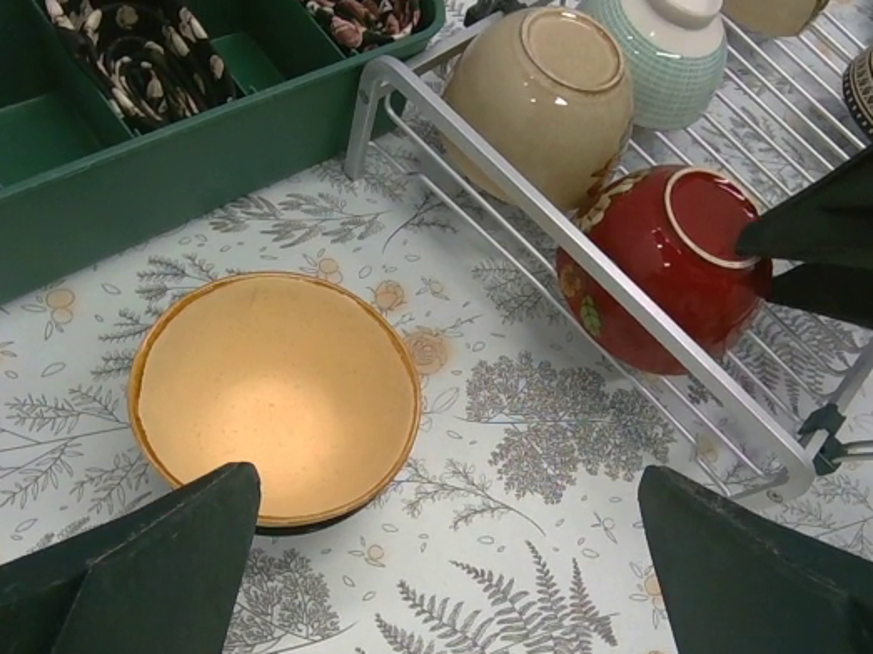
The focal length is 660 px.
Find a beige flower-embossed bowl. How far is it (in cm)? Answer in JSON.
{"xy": [272, 371], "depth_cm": 27.8}
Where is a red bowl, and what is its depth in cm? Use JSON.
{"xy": [670, 221], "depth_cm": 30.6}
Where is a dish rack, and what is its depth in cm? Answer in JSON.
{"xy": [758, 412], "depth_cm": 29.9}
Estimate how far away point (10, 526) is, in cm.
29.2
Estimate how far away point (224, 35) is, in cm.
40.3
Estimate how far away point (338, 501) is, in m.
0.251
